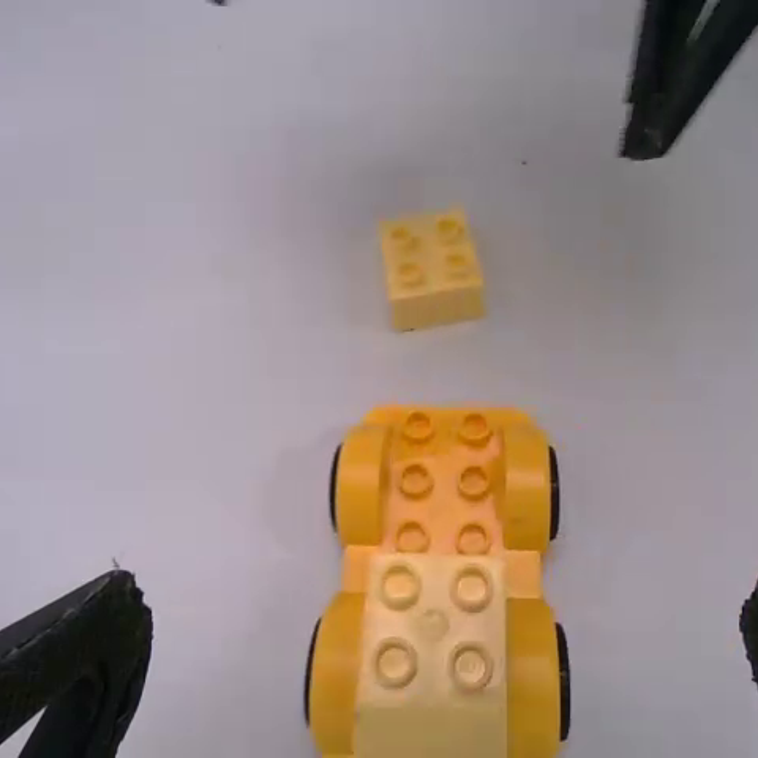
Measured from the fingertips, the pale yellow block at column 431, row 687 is 4.3cm away.
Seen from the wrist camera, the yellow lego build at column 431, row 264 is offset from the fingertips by 0.2cm left.
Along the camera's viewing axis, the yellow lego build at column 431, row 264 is 21.1cm out.
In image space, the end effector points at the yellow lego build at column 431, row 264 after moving up.
